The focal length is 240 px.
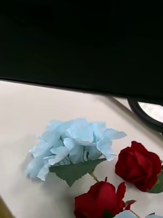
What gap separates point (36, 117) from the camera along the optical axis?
1.668 ft

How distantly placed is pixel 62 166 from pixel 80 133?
5.3 centimetres

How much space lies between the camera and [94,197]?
33.7cm

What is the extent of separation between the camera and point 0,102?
496mm

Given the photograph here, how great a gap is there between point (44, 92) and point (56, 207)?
1.003 feet

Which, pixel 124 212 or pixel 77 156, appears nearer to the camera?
pixel 124 212

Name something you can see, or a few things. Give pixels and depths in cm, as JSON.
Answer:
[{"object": "red bloom", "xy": [98, 203], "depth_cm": 33.1}]

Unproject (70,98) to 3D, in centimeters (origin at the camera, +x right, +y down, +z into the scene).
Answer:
(-2.9, -2.7, 63.1)

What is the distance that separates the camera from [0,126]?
0.444 m

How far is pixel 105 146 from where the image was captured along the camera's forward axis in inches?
13.59

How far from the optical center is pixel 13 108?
1.637 ft

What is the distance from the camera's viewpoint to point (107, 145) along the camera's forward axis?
1.140ft

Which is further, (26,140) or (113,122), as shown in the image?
(113,122)

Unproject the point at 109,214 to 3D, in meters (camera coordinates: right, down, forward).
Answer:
(0.037, 0.139, 0.318)

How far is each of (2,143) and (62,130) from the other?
0.115 metres

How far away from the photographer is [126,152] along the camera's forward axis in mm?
476

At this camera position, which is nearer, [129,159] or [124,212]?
[124,212]

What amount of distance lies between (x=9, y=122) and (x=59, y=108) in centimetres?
14.3
